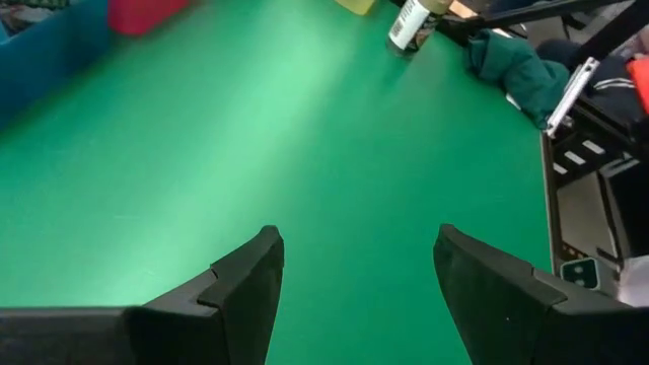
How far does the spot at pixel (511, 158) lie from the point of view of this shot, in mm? 530
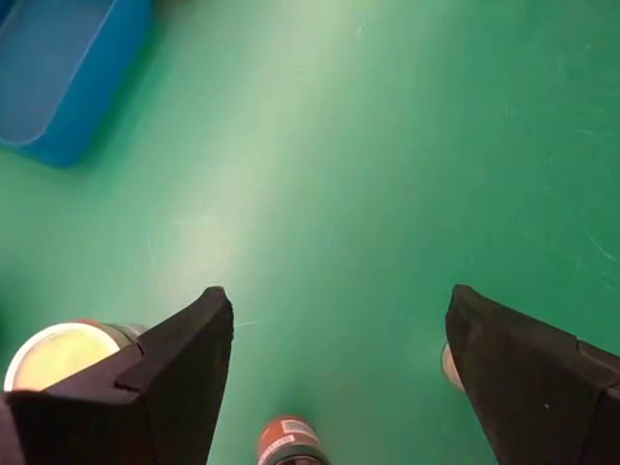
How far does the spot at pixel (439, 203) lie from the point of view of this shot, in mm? 375
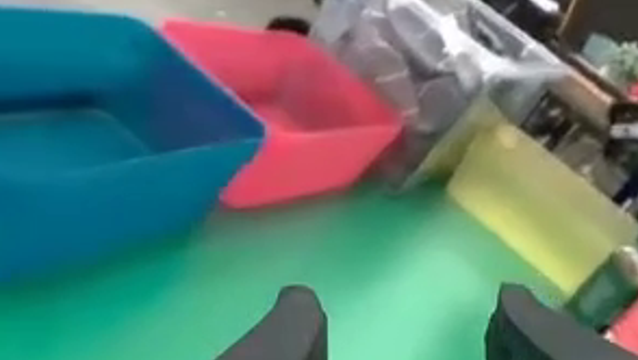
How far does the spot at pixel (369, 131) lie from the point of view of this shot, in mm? 523
